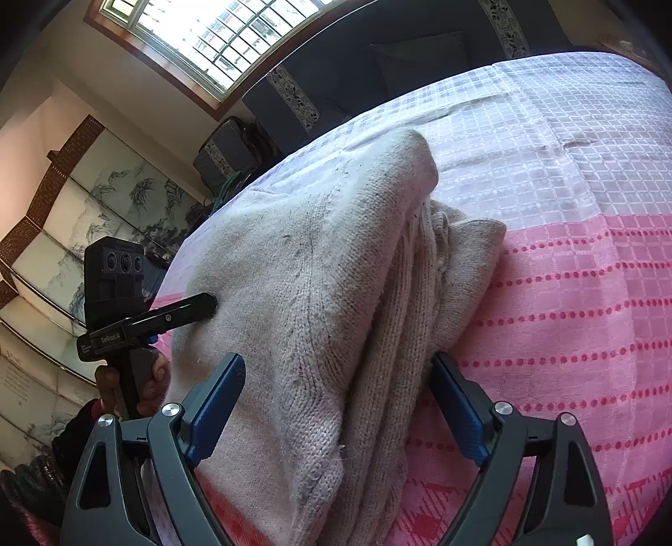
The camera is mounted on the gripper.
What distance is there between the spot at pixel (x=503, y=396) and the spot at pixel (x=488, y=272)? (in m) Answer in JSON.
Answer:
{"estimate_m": 0.06}
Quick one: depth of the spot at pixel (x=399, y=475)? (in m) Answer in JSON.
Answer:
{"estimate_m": 0.09}
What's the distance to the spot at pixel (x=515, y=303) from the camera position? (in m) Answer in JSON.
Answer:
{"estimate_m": 0.10}
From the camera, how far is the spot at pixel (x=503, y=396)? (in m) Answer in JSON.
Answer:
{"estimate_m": 0.08}
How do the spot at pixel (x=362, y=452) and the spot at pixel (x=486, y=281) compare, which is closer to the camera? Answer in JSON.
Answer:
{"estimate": "spot at pixel (x=362, y=452)"}
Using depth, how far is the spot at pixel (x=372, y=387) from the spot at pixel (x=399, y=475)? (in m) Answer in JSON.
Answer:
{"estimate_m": 0.05}
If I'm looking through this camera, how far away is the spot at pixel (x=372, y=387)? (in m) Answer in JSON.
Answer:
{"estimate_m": 0.09}
